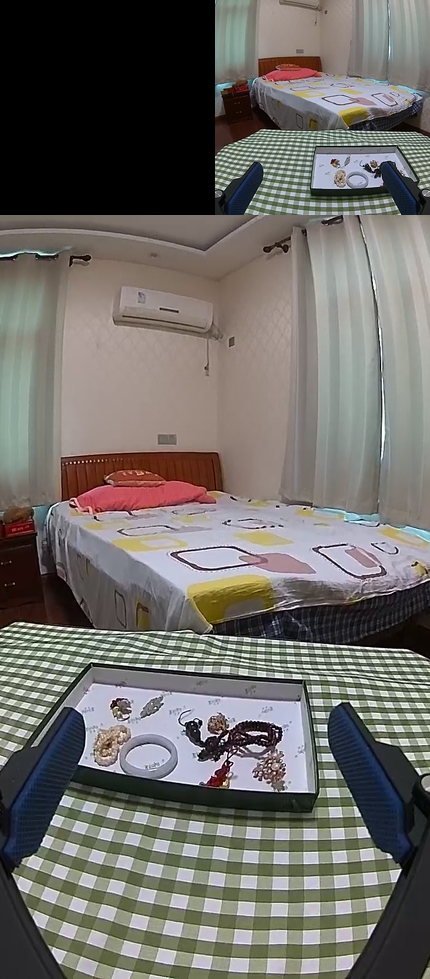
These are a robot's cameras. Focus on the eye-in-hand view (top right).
(1) how far between the spot at (x=354, y=99) and the dark nightstand seen at (x=237, y=106)
Solution: About 1.79 m.
(2) Give me the range from the camera to the dark nightstand seen at (x=237, y=106).
Solution: About 1.95 m.
(3) Looking at this photo, what's the depth of the bed seen at (x=334, y=98)?
Solution: About 1.04 m.
